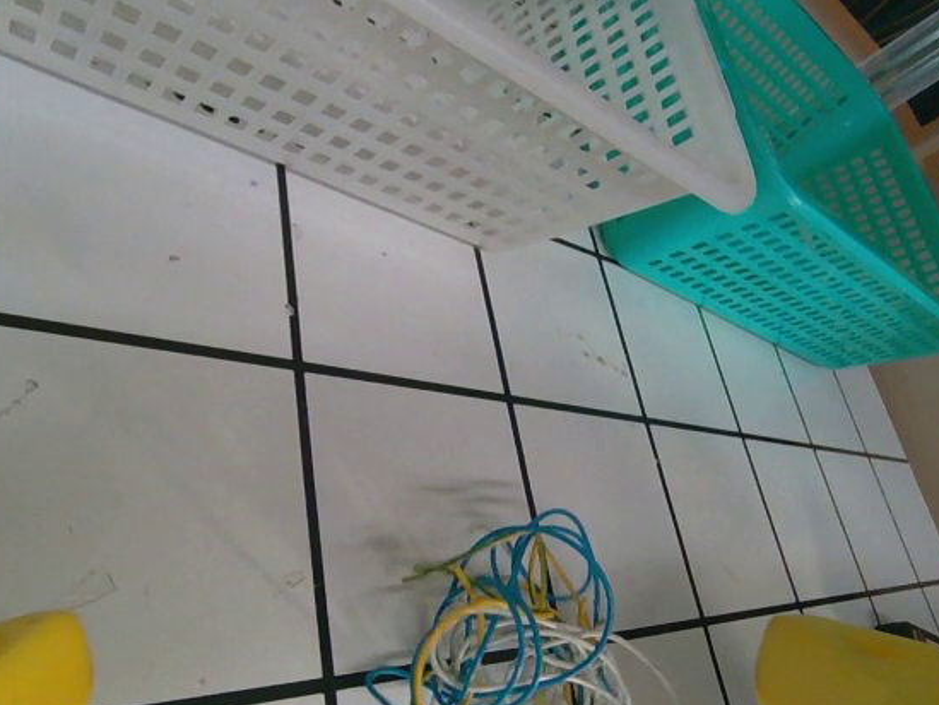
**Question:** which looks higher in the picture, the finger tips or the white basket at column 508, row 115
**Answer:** The white basket at column 508, row 115.

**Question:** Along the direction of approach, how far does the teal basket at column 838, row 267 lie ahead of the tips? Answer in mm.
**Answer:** 292 millimeters.

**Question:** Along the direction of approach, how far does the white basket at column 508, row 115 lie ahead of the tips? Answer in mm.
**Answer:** 156 millimeters.

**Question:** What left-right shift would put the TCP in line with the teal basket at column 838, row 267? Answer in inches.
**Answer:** 9.0 inches right.

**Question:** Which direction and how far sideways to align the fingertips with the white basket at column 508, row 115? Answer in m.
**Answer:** 0.027 meters right.

